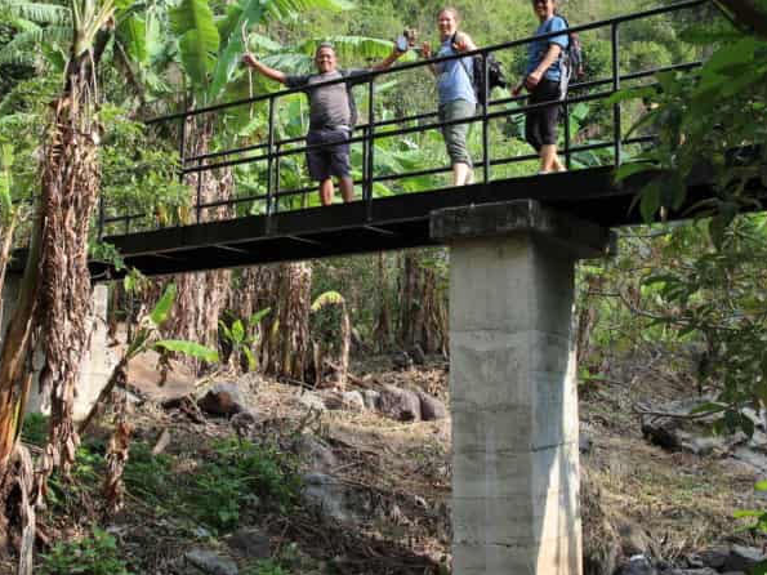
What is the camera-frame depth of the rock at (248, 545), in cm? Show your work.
Edge pixels: (226, 543), (271, 543)
Real size parallel to the image plane ~ 37.5 cm
Size in the image = 271 - 226 = 45 px
Focal length ~ 1150 px
Distance from the camera = focal length * real size / size in the image = 1150 * 37.5 / 45 = 958.3 cm
